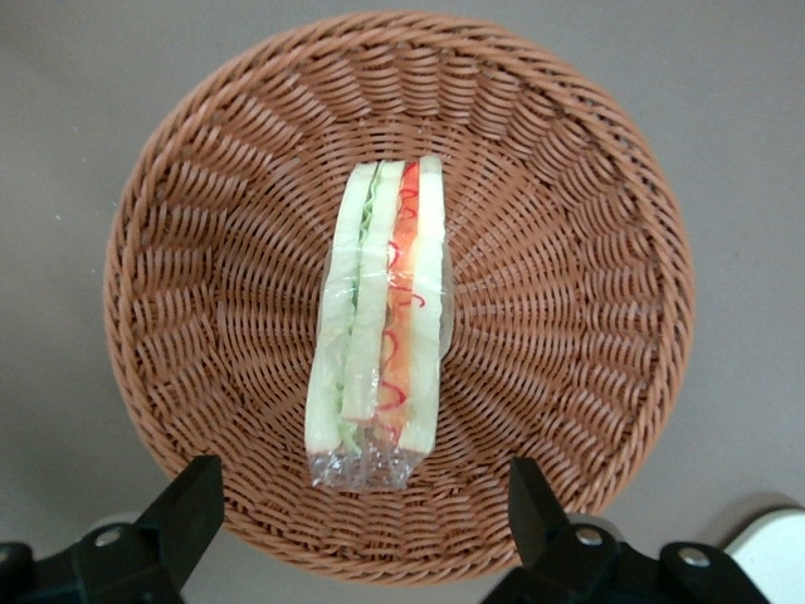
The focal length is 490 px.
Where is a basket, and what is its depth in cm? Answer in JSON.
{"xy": [189, 316], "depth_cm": 27.6}
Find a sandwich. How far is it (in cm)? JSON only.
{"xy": [380, 321], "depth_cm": 19.3}
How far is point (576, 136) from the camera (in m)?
0.23
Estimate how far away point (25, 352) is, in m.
0.31
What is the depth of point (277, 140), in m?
0.26
